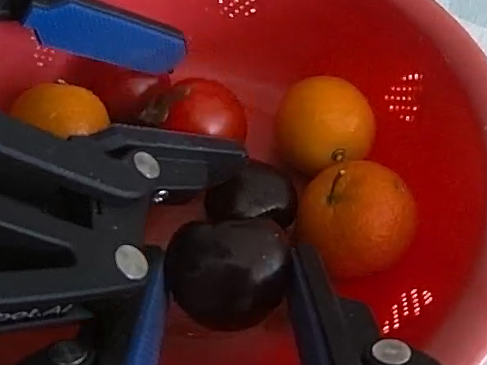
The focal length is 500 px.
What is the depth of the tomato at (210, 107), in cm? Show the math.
Real size ≈ 3.2 cm
Endpoints: (153, 98), (245, 114)
Size in the image = √((245 − 153)² + (114 − 98)²) = 93 px
Distance = focal length × real size ÷ size in the image = 500 × 3.2 ÷ 93 = 17.2 cm
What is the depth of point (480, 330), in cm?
9.5
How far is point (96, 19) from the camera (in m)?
0.147
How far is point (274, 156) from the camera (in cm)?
18.9
